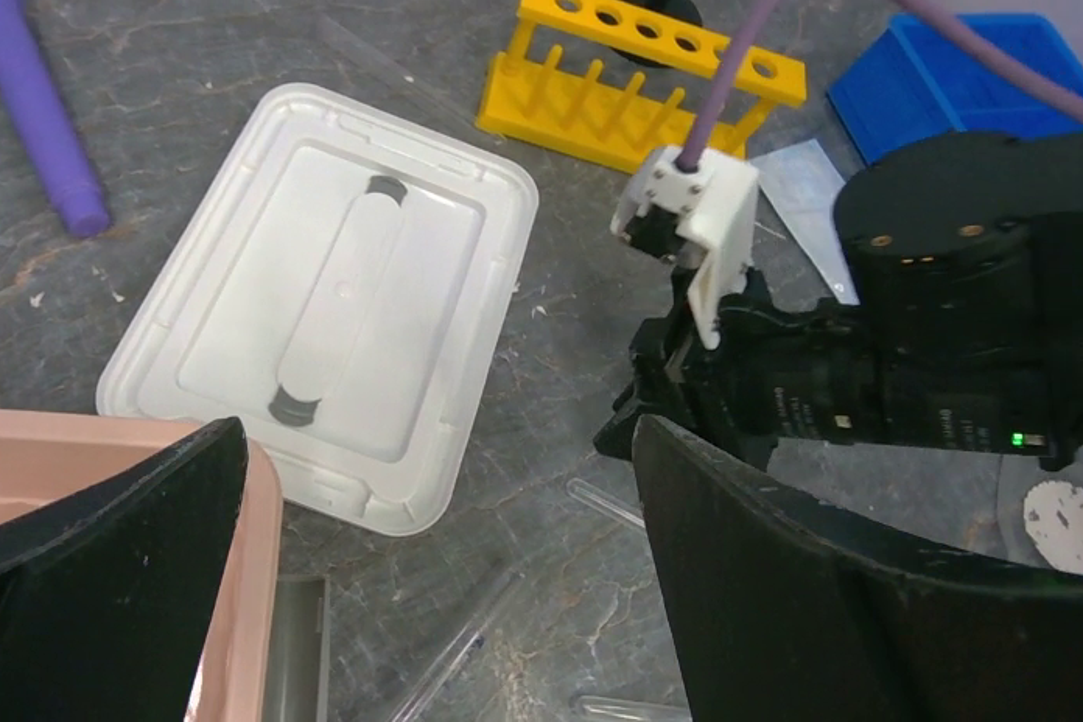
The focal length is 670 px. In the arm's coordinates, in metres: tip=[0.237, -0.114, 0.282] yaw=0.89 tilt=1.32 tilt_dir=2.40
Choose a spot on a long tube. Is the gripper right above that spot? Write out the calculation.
Long tube: pixel (27, 87)
Going straight down, the gripper lands at: (351, 573)
Offset right in the image ≈ -0.230 m
Offset up in the image ≈ 0.297 m
Image right, in the arm's axes = (cos(yaw), sin(yaw)) = (cos(0.89), sin(0.89)) = (0.629, 0.777)
Image up, in the arm's axes = (-sin(yaw), cos(yaw)) = (-0.777, 0.629)
Move = offset right × image right + offset up × image up = -0.230 × (0.629, 0.777) + 0.297 × (-0.777, 0.629) = (-0.375, 0.008) m
Goal = tip + move = (0.237, -0.114) + (-0.375, 0.008) = (-0.138, -0.106) m
Distance to move = √((-0.375)² + 0.008²) = 0.375 m
Lined up (within 0.02 m)? 0.375 ≥ 0.02, so no
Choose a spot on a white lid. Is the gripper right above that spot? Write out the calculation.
White lid: pixel (329, 297)
Going straight down, the gripper lands at: (351, 573)
Offset right in the image ≈ -0.024 m
Offset up in the image ≈ 0.177 m
Image right, in the arm's axes = (cos(yaw), sin(yaw)) = (cos(0.89), sin(0.89)) = (0.629, 0.777)
Image up, in the arm's axes = (-sin(yaw), cos(yaw)) = (-0.777, 0.629)
Move = offset right × image right + offset up × image up = -0.024 × (0.629, 0.777) + 0.177 × (-0.777, 0.629) = (-0.153, 0.093) m
Goal = tip + move = (0.237, -0.114) + (-0.153, 0.093) = (0.084, -0.021) m
Distance to move = √((-0.153)² + 0.093²) = 0.179 m
Lined up (within 0.02 m)? 0.179 ≥ 0.02, so no
